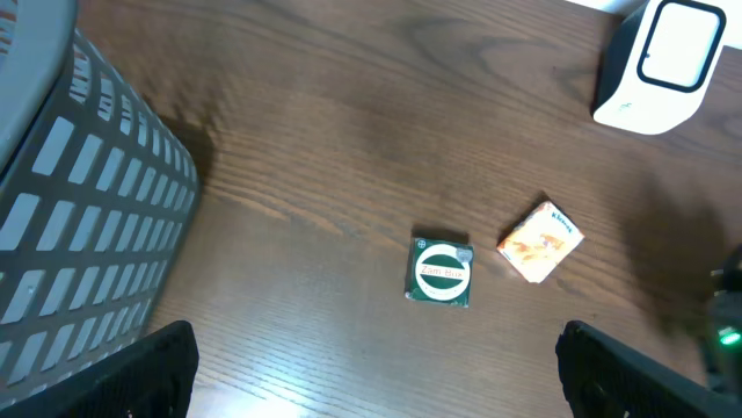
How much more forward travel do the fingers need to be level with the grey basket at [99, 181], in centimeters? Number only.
12.1
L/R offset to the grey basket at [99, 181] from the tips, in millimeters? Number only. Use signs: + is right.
-151
